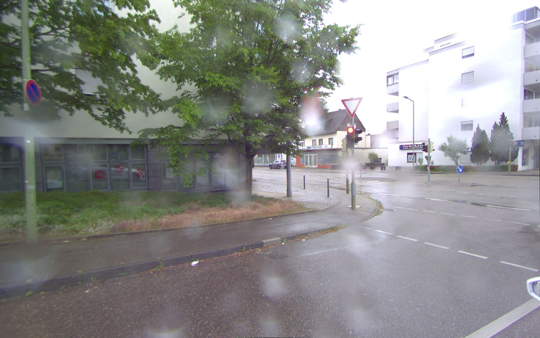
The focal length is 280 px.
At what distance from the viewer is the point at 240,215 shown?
7512 millimetres

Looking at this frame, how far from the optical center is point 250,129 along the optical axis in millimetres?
8269

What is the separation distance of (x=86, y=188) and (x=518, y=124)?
127 feet

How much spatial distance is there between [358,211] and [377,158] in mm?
44135

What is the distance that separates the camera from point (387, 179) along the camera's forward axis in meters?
23.9

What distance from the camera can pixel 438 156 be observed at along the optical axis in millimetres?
35707

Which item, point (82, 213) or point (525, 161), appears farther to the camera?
point (525, 161)

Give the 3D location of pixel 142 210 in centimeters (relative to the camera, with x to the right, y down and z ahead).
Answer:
(-320, 94, 684)

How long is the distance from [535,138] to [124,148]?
134ft

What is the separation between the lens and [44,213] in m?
5.87

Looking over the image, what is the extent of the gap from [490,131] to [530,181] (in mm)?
12977

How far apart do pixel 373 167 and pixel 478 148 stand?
12106 millimetres

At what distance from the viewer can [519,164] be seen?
30.7 metres

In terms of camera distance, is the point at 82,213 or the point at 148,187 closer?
the point at 82,213

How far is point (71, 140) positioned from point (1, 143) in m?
1.92

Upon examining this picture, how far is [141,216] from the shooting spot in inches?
251

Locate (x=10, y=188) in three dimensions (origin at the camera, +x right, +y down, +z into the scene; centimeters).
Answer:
(-861, 54, 913)

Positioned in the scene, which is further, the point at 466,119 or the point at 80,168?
the point at 466,119

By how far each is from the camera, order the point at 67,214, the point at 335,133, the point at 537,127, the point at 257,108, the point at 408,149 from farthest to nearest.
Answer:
the point at 335,133 → the point at 408,149 → the point at 537,127 → the point at 257,108 → the point at 67,214

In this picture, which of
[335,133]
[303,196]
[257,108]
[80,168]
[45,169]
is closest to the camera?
[257,108]

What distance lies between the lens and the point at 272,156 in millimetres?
65435

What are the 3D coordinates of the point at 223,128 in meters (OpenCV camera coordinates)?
(-1.34, -1.14, 7.62)

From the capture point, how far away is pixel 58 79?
6.38 m
